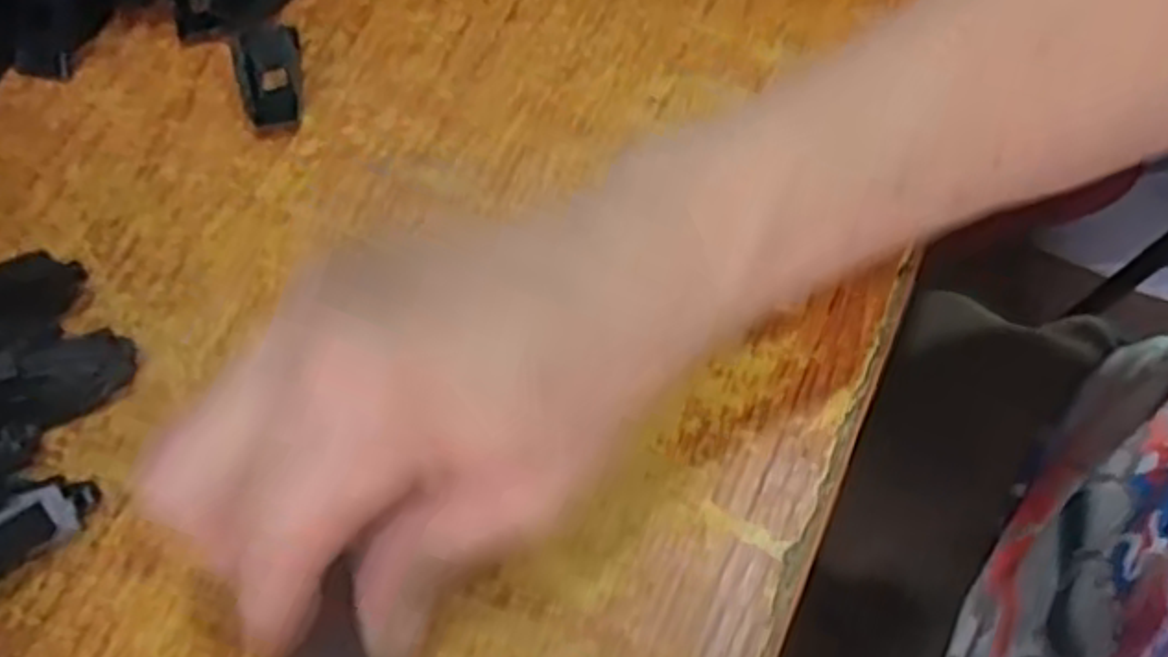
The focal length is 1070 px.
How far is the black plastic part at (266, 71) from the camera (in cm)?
34.8
